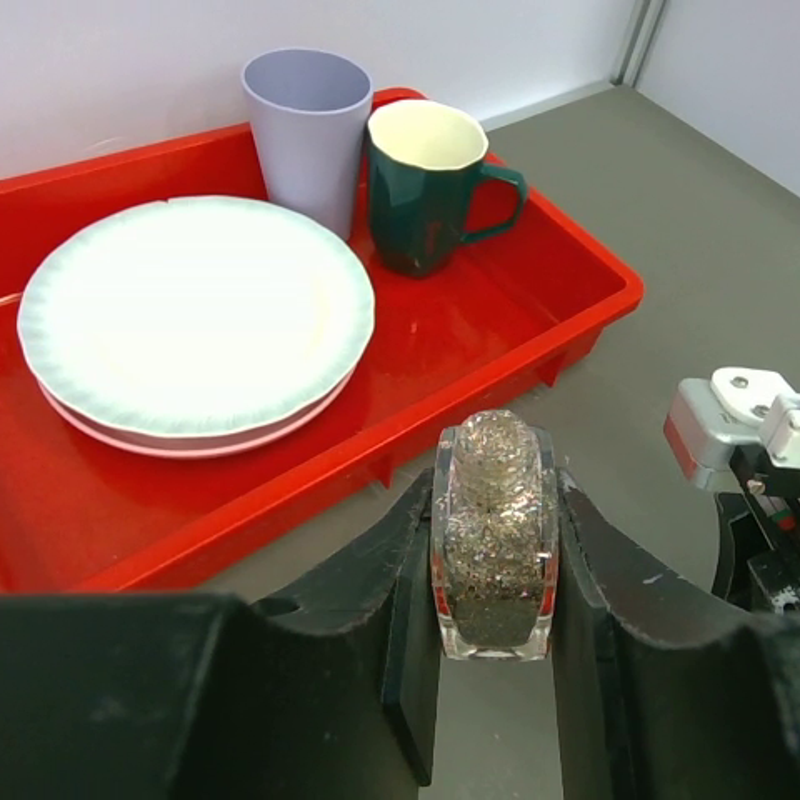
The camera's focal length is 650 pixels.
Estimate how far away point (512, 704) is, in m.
0.348
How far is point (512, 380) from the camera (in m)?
0.396
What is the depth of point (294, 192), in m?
0.465
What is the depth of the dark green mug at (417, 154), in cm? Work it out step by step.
Real size ≈ 11.3 cm
Edges: (389, 105), (467, 243)
Size in pixels = √((467 - 389)² + (243 - 105)²) = 159 px
Distance = focal length · real size / size in pixels = 650 · 11.3 / 159 = 46.2 cm
